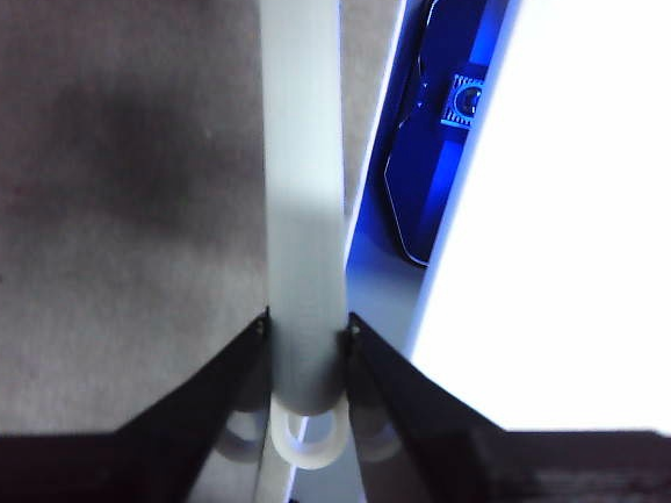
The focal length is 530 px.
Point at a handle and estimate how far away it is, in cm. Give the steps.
Location: (303, 179)
Edge pixels: (266, 181), (342, 178)
Size in the image = sqrt((342 - 266)**2 + (181 - 178)**2) = 76 px
Actual size ~ 1.7 cm
Distance = focal length * actual size / size in the image = 530 * 1.7 / 76 = 11.9 cm
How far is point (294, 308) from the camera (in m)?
0.116
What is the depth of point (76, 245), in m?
0.242
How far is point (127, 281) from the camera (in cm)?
24.3
